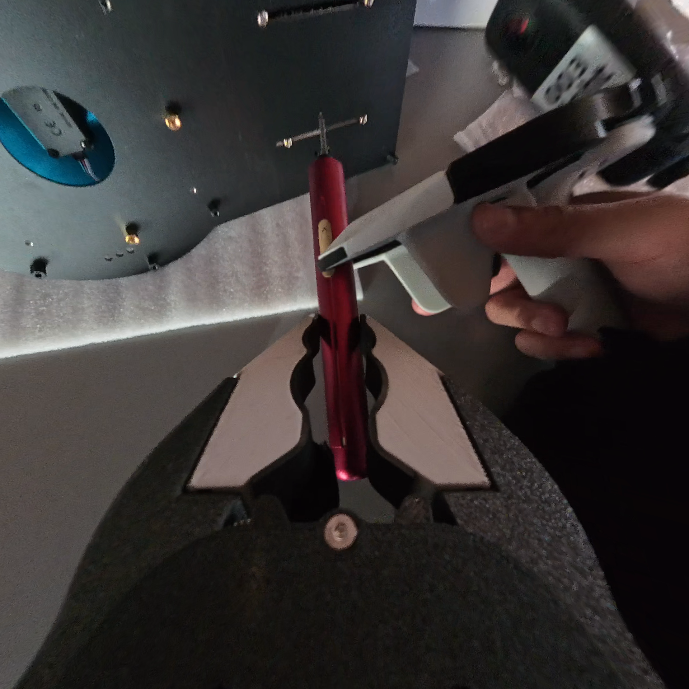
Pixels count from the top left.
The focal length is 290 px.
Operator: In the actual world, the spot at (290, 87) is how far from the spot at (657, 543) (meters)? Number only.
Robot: 0.277
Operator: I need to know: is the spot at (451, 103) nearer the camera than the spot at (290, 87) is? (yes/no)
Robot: No
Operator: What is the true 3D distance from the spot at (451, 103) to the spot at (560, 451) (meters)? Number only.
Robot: 0.301
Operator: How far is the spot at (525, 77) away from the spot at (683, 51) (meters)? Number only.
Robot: 0.062
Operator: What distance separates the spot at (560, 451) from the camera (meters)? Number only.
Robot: 0.156
